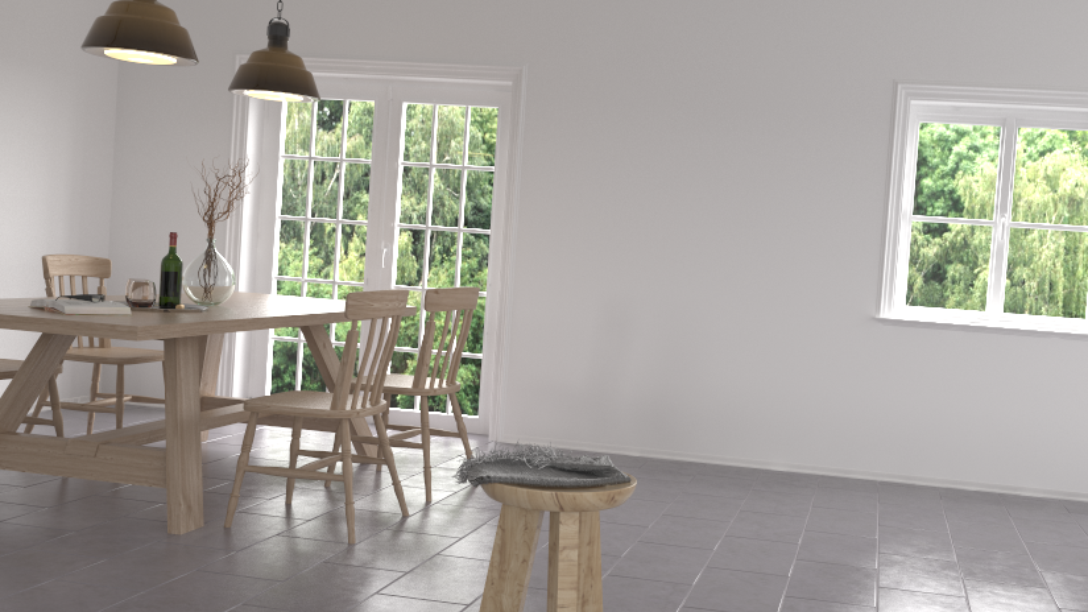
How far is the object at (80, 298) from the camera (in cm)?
420.6
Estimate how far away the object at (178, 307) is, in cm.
461.0
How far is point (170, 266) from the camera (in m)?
4.63
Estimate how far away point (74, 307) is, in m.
4.18
